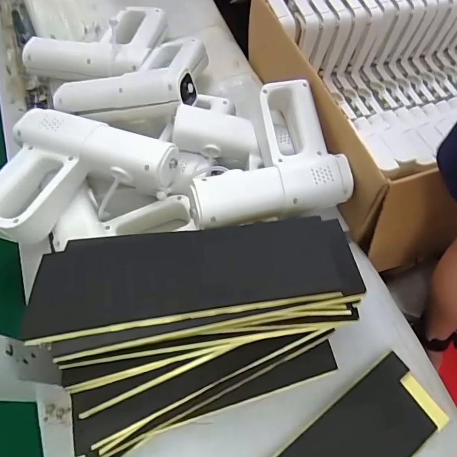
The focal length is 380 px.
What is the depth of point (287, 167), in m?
0.47
